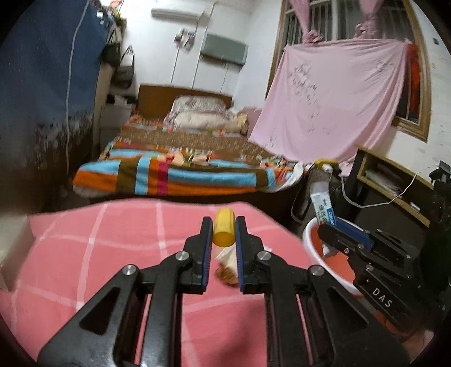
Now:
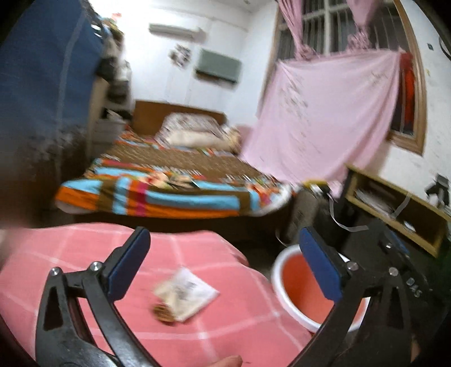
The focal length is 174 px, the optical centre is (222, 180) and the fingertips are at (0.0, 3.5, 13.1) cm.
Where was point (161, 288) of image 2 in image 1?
[222, 253]
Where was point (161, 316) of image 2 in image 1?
[226, 279]
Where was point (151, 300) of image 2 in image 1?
[215, 266]
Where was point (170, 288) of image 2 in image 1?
[231, 251]
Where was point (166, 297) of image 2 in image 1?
[227, 260]
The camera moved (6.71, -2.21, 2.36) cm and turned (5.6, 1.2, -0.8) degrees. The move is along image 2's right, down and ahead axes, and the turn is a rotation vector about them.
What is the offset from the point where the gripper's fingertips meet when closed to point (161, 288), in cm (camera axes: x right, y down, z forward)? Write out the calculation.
In image 1: (222, 253)
Lens distortion: too large to triangulate
Depth by eye ≈ 17.6 cm
Right of the camera ≈ -7.6 cm
Down from the camera ≈ 13.5 cm
From the fingertips = (right, down, depth) - fingertips = (-7.6, 13.5, 17.6) - (0.0, 3.5, 13.1) = (-7.6, 10.0, 4.5) cm
Would the fingertips close on that exact spot? no
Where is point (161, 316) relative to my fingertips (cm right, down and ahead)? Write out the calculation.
In image 1: (226, 279)
Lens distortion: too large to triangulate
Depth by eye ≈ 14.0 cm
Right of the camera ≈ -6.8 cm
Down from the camera ≈ 15.2 cm
From the fingertips = (right, down, depth) - fingertips = (-6.8, 15.2, 14.0) - (0.0, 3.5, 13.1) = (-6.8, 11.7, 0.9) cm
Would the fingertips close on that exact spot? no
